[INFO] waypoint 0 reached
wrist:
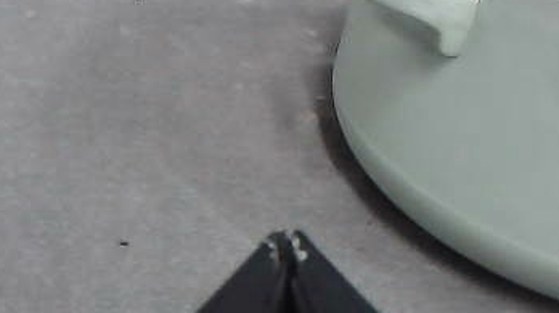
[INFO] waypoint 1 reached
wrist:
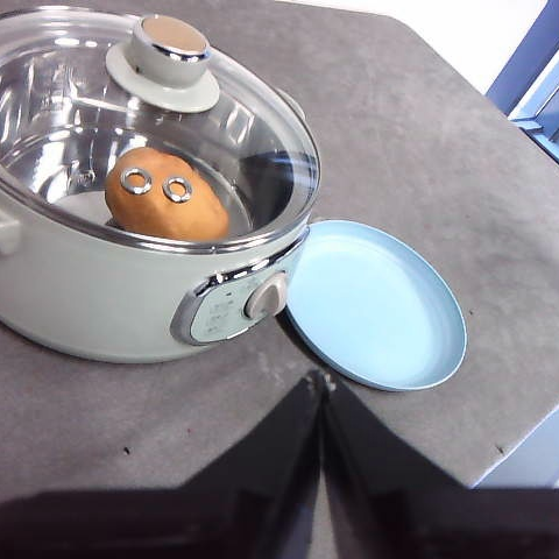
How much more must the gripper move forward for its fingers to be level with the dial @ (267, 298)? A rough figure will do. 9 inches
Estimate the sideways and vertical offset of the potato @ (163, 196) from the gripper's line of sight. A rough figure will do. left 4 inches, up 0 inches
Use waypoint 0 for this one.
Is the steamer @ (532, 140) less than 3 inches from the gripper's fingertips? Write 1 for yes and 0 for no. 0
